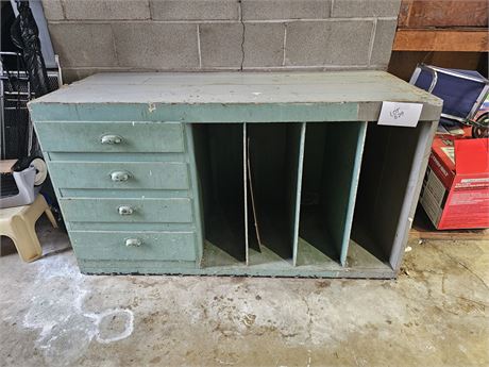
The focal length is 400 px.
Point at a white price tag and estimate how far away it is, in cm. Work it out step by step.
Position in the image: (400, 114)
Edges: (378, 116), (420, 113)
Size in pixels = sqrt((420 - 378)^2 + (116 - 113)^2) = 42 px
Real size: about 14.2 cm
Depth = focal length * real size / size in pixels = 400 * 14.2 / 42 = 135.2 cm
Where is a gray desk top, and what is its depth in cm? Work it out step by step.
Position in the image: (243, 89)
Edges: (36, 99), (441, 102)
Size in pixels = sqrt((441 - 36)^2 + (102 - 99)^2) = 405 px
Real size: about 156.1 cm
Depth = focal length * real size / size in pixels = 400 * 156.1 / 405 = 154.2 cm
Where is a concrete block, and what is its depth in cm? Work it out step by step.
Position in the image: (327, 43)
Edges: (285, 46), (369, 40)
Size in pixels = sqrt((369 - 285)^2 + (46 - 40)^2) = 84 px
Real size: about 38.7 cm
Depth = focal length * real size / size in pixels = 400 * 38.7 / 84 = 184.3 cm
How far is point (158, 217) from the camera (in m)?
1.579
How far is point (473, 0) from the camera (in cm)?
186.7
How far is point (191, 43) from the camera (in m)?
1.866
